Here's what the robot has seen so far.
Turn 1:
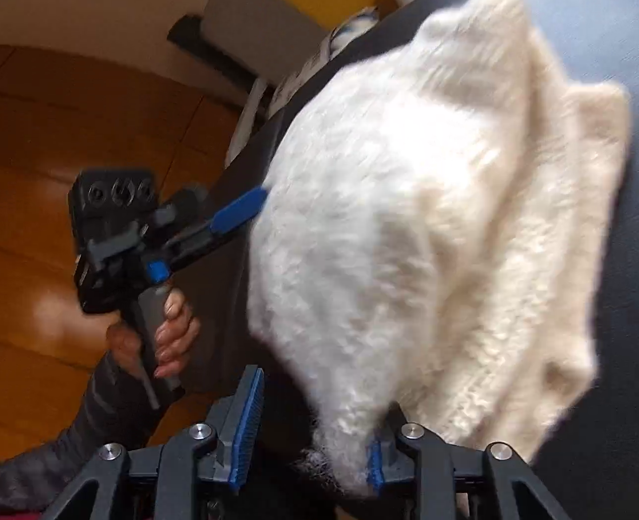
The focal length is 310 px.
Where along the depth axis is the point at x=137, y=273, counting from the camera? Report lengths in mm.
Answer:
approximately 202 millimeters
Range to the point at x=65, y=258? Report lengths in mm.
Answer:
approximately 969 millimeters
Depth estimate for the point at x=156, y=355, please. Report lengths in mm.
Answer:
approximately 228 millimeters
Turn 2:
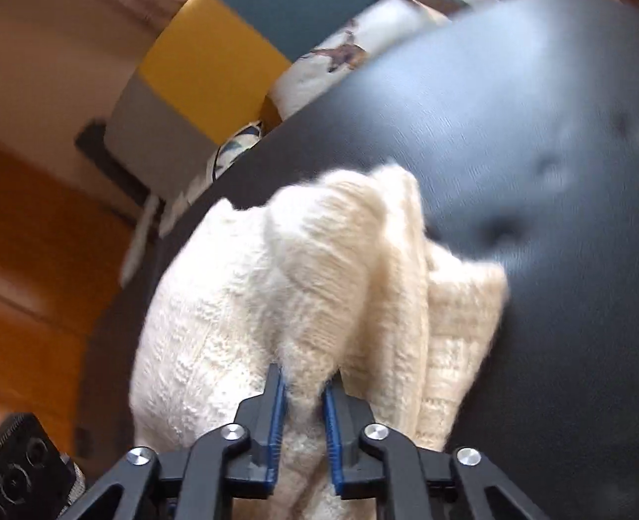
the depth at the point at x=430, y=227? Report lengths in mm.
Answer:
approximately 189 millimeters
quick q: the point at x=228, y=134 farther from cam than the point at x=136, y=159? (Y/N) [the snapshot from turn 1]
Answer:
Y
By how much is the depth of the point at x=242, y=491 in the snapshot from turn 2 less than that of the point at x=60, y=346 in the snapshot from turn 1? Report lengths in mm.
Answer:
847 millimeters
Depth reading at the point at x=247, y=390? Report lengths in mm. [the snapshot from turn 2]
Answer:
approximately 104 millimeters
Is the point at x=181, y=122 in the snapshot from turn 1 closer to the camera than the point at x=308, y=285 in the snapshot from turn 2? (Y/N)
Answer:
N
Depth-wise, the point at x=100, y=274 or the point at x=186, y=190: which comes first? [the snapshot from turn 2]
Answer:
the point at x=186, y=190
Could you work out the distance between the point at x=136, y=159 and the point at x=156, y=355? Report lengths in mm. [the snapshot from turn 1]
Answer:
approximately 1319 millimeters
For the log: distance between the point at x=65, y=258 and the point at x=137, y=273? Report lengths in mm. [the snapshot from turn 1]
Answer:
approximately 1215 millimeters
